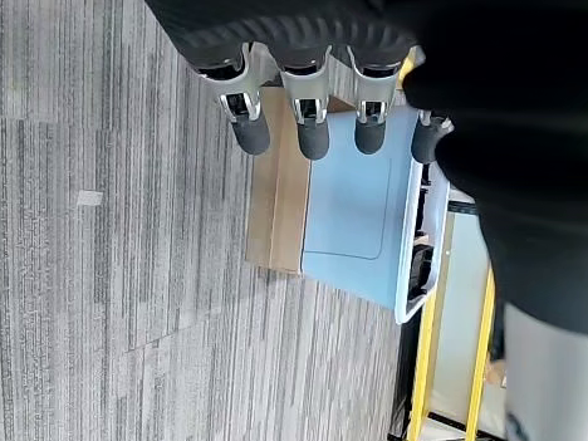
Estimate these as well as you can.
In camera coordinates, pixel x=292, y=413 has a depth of 1254 millimetres.
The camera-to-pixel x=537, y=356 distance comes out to 62 millimetres.
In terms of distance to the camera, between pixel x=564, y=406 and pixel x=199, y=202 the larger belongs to pixel x=199, y=202.
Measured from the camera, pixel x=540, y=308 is 59 millimetres away.
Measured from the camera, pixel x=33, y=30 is 566 millimetres away.
